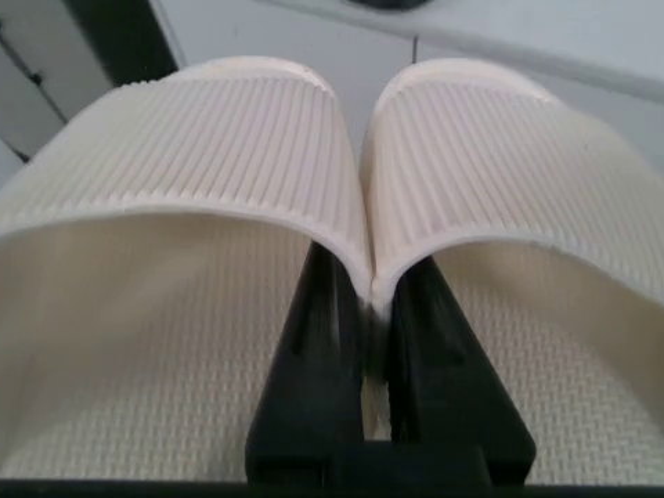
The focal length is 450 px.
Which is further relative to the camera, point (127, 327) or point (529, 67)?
point (529, 67)

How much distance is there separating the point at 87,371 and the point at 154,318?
0.025m

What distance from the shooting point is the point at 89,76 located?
62.3 centimetres

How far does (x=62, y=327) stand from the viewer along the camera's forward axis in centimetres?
14.3

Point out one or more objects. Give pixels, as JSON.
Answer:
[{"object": "white slippers", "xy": [224, 152]}]

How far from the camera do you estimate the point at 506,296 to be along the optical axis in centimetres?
14.9

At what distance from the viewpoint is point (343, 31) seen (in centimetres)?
37.4

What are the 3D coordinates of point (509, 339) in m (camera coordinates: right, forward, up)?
(0.057, 0.143, -0.029)

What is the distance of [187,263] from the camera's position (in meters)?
0.161

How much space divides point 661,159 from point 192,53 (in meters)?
0.394

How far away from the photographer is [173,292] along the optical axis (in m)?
0.157

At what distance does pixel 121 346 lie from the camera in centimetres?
14.5

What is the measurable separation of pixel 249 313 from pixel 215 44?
34.6 centimetres

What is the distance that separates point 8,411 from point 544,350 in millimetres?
162

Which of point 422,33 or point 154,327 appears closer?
point 154,327

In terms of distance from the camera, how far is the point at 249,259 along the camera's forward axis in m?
0.160

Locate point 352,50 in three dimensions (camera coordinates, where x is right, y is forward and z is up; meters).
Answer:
(0.017, 0.384, 0.170)
